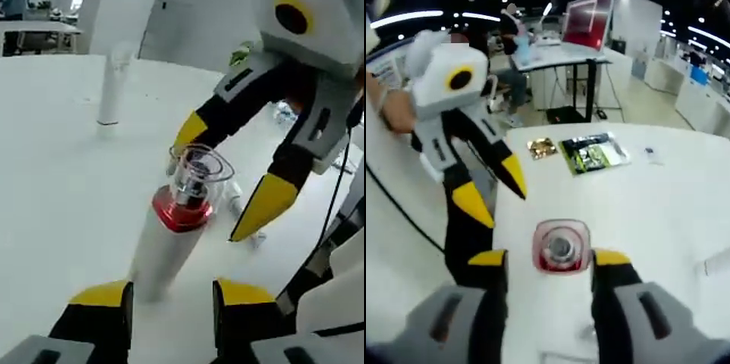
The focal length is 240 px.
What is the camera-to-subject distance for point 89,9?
216.8 cm

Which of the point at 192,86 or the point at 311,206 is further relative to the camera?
the point at 192,86

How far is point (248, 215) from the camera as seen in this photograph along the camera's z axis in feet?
0.465

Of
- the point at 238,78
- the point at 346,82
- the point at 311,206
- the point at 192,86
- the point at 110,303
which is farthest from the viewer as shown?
the point at 192,86

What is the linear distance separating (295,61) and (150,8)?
3055 millimetres

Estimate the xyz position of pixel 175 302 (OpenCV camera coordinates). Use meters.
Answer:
(-0.005, 0.129, 0.236)

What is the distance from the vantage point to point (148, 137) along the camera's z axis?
1.612 ft

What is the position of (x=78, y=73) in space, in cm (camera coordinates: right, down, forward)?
(-36.0, -37.8, 72.1)

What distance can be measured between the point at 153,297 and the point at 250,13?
306.3cm

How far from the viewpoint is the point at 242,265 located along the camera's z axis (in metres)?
0.305

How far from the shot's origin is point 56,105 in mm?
489

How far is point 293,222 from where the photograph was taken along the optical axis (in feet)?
1.373

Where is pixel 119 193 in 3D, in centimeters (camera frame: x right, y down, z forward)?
(-8.9, 1.8, 33.8)

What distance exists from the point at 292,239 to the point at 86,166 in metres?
0.366

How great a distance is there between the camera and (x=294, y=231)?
1.310 ft

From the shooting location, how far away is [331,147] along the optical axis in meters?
0.124

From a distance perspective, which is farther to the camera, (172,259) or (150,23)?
(150,23)

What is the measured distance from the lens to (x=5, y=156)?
0.309 m

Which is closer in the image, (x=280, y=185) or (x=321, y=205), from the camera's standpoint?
(x=280, y=185)

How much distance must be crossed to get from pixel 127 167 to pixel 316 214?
40.8 cm

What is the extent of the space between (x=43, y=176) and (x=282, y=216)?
41.3 centimetres

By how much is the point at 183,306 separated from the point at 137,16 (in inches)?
120.34

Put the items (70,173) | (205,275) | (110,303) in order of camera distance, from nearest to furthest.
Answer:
(110,303)
(205,275)
(70,173)
